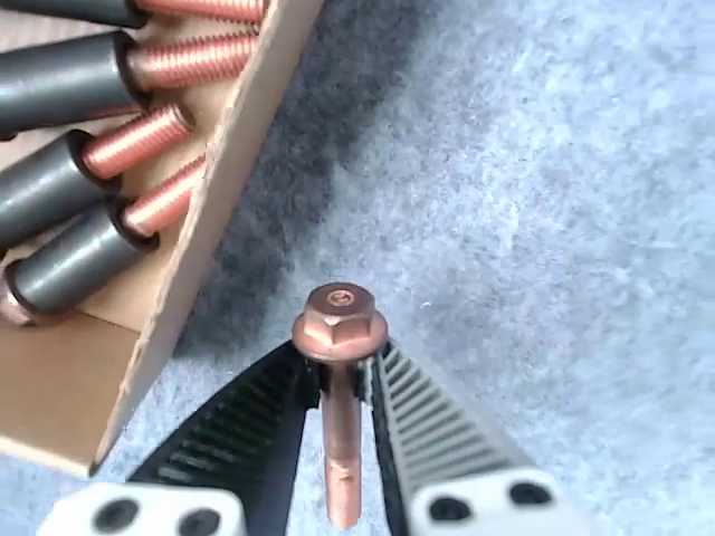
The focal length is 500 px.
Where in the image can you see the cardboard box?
[219, 199]

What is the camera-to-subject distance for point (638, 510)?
0.190m

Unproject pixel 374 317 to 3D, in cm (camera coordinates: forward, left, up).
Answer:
(11.6, -0.4, -1.2)

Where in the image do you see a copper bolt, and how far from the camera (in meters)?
[340, 326], 0.109 meters

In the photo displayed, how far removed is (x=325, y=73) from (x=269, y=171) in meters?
0.030

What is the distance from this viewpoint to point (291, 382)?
0.360 ft

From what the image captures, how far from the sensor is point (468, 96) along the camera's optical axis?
12.7 centimetres

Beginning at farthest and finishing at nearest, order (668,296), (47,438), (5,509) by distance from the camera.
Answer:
(5,509) > (668,296) > (47,438)

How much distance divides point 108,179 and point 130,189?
0.034 feet

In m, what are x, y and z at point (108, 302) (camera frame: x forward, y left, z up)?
(0.154, 0.076, -0.011)

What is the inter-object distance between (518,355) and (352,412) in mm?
65

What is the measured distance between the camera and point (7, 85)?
0.111 m

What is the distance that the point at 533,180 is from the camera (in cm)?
13.6

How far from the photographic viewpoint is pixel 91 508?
0.071 meters

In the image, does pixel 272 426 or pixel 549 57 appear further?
pixel 549 57

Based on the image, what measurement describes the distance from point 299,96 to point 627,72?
81 mm

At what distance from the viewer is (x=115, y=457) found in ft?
0.609

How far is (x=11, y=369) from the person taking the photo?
0.439ft

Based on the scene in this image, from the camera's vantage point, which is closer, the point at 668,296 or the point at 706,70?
the point at 706,70
